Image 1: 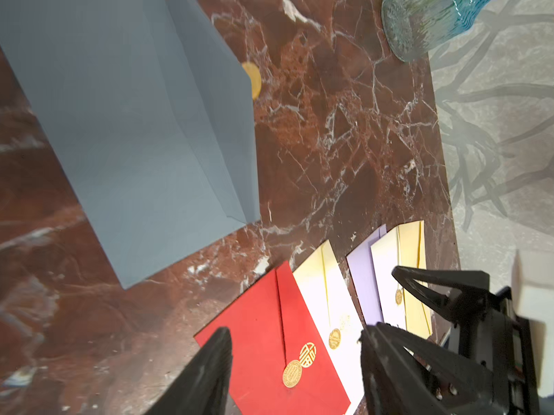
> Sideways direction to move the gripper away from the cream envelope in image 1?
Left
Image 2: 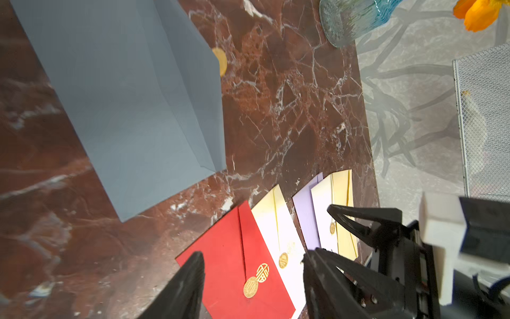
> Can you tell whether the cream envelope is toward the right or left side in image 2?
Right
